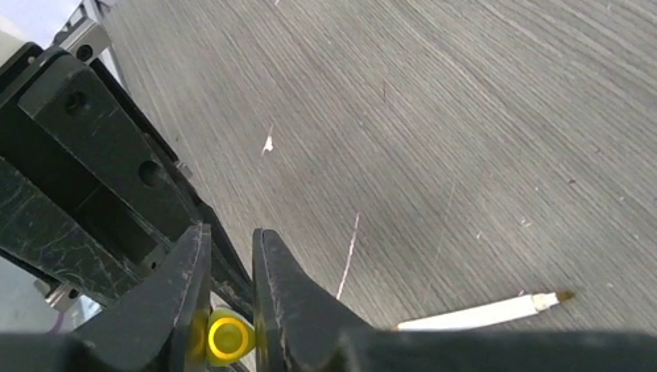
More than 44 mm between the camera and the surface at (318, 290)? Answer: Yep.
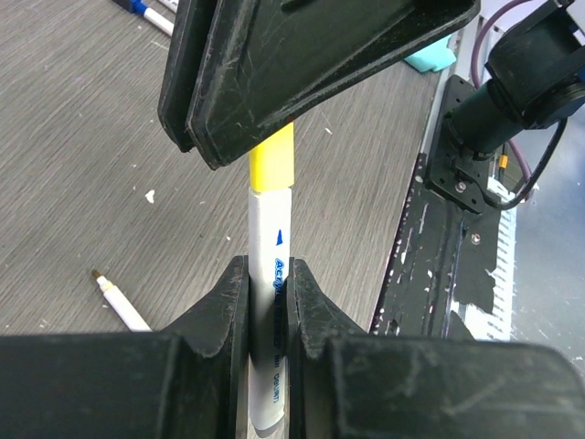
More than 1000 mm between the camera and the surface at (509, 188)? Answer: Nope.
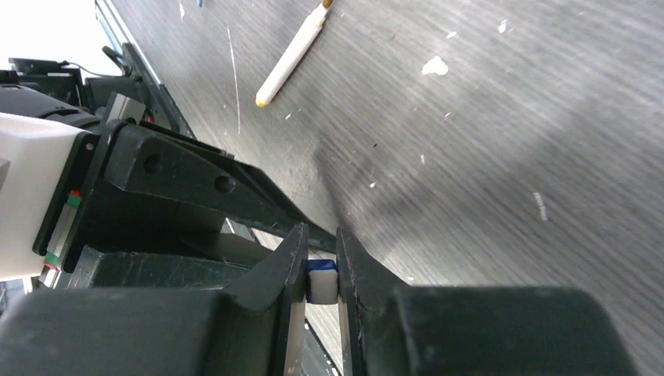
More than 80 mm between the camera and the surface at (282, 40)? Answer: Yep.
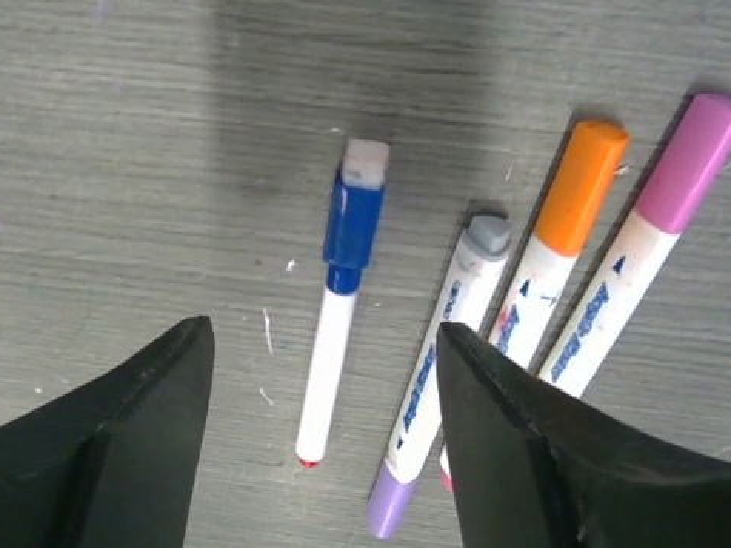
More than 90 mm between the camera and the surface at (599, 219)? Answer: Yep.
